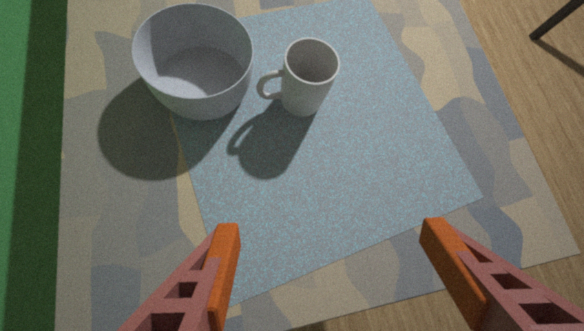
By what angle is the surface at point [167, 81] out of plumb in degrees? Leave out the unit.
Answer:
90
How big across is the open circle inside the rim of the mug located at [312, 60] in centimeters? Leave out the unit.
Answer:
7.2
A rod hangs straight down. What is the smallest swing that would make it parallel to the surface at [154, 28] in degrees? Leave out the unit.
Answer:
2
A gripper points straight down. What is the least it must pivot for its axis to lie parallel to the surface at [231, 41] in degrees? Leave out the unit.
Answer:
9
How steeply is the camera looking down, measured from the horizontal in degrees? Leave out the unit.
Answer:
69
